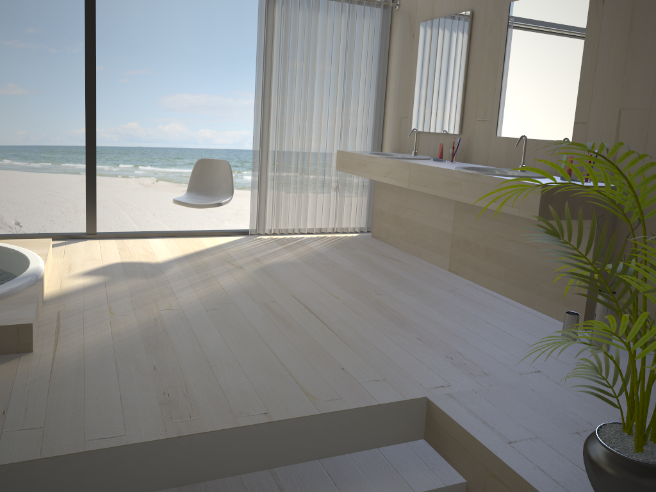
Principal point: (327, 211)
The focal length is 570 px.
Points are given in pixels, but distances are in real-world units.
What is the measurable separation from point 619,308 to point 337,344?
1364 millimetres

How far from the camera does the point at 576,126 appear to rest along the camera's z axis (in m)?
3.19

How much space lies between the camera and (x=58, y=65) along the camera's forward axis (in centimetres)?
1315

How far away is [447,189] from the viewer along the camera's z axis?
3.42 metres

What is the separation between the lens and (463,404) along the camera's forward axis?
83.2 inches

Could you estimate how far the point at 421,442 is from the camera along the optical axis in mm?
2156

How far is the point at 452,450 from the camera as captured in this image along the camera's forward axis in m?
2.01

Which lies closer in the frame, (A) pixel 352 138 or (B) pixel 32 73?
(A) pixel 352 138

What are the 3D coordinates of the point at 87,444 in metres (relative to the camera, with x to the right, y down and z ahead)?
(-0.73, 0.70, 1.72)

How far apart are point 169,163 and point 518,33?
39.5ft

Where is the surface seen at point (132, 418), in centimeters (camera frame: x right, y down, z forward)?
(-65, 68, 188)

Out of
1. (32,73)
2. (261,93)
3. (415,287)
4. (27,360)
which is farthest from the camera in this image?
(32,73)

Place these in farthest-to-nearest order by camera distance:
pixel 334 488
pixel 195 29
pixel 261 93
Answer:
pixel 195 29 → pixel 261 93 → pixel 334 488

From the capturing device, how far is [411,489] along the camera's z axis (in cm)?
187

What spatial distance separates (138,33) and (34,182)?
4320 mm

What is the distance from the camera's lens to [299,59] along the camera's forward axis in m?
4.73

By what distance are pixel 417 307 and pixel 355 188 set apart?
206cm

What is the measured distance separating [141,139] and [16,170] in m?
2.87

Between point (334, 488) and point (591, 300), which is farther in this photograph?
point (591, 300)

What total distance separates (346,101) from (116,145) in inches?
414

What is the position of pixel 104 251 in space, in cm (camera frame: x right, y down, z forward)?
(-159, 28, 405)

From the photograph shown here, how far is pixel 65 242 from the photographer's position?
424 cm

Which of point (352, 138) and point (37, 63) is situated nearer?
point (352, 138)
